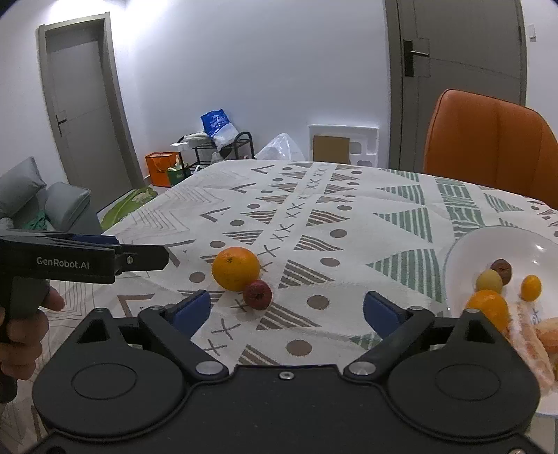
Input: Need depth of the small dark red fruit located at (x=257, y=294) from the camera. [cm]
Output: 20.4 centimeters.
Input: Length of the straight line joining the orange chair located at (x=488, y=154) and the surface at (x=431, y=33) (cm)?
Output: 104.9 centimeters.
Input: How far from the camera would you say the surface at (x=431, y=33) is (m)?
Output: 0.966 meters.
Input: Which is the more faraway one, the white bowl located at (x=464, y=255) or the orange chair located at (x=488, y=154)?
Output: The orange chair.
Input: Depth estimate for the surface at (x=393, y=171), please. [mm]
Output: 415 millimeters.
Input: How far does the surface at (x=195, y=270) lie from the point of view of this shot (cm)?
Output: 25.8 centimeters.
